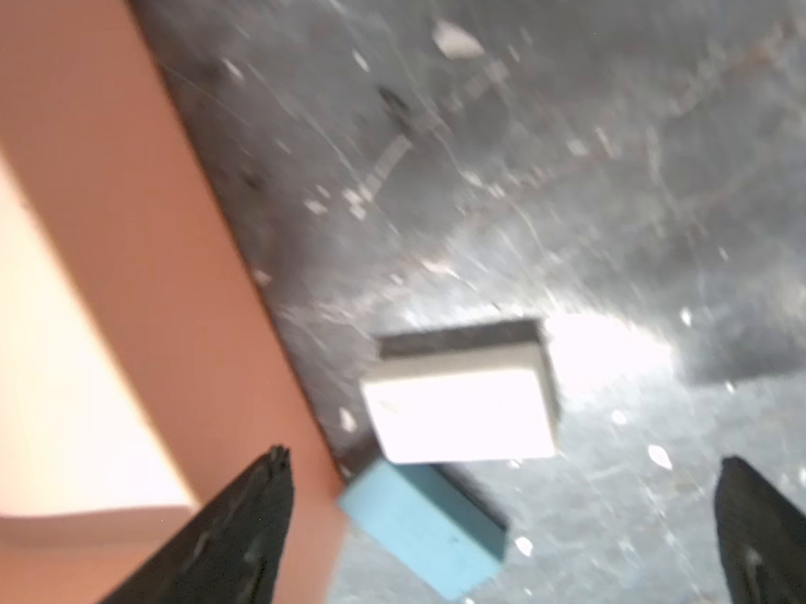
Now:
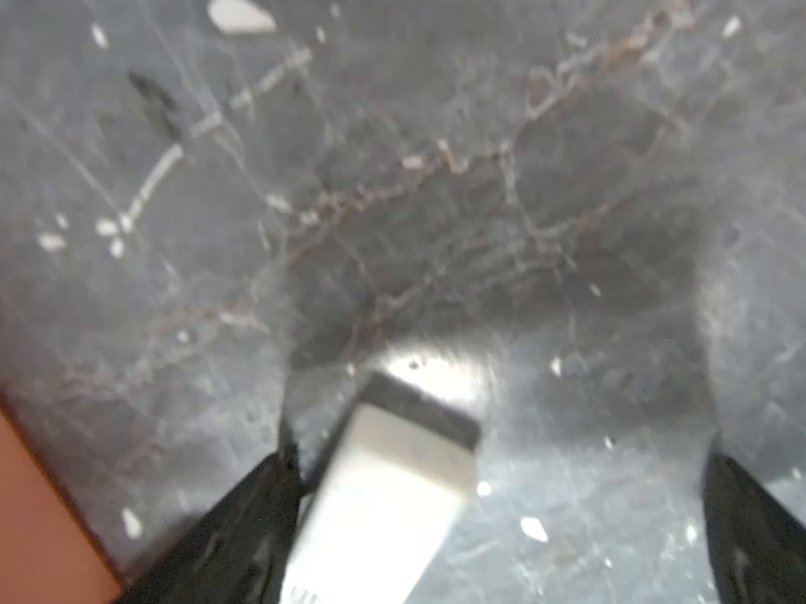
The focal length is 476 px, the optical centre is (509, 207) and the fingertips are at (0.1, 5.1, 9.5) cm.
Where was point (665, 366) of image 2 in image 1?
[783, 322]
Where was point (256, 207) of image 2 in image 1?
[458, 183]
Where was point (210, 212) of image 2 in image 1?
[425, 186]
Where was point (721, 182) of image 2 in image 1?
out of view
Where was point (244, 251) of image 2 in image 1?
[447, 216]
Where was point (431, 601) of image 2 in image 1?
[568, 510]
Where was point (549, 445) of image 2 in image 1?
[677, 384]
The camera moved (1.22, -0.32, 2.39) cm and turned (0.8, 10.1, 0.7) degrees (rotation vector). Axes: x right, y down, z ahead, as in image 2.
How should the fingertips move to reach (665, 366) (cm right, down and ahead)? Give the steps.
Match in image 1: (783, 322)
Lens distortion: small
Corrected for the turn = (783, 322) rotated by (-0.8, -10.1, -0.7) degrees = (683, 317)
Disparity in y = 317 - 366 = -49 px
Pixels from centre = 317 - 207 = 110 px
Depth = (focal length × move down - pixels from centre × move ahead) / disparity = (476 × (-0.32) - 110 × 2.39) / (-49) = (-152.32 - 262.9) / (-49) = -415.22 / (-49) = 8.5 cm
Right of the camera ≈ 2.8 cm
Down from the camera ≈ 2.6 cm
Offset = (right, down, depth) - fingertips = (2.8, 2.6, 8.5) - (0.1, 5.1, 9.5) = (2.7, -2.5, -1.0) cm
Between the fingers? no
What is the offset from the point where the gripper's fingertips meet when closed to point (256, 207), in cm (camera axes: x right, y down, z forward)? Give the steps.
Match in image 1: (458, 183)
Lens distortion: small
Corrected for the turn = (458, 183) rotated by (-0.8, -10.1, -0.7) degrees = (370, 190)
Disparity in x = 370 - 256 = 114 px
Pixels from centre = 370 - 509 = -139 px
Depth = (focal length × move right - pixels from centre × move ahead) / disparity = (476 × 1.22 - (-139) × 2.39) / 114 = (580.72 - (-332.21)) / 114 = 912.93 / 114 = 8.0 cm
Right of the camera = (x - centre x) × depth / focal length = (256 - 509) × 8.0 / 476 = -4.3 cm
Down from the camera = (y - centre y) × depth / focal length = (207 - 207) × 8.0 / 476 = 0.0 cm
Offset = (right, down, depth) - fingertips = (-4.3, 0.0, 8.0) - (0.1, 5.1, 9.5) = (-4.4, -5.1, -1.5) cm
Between the fingers? no
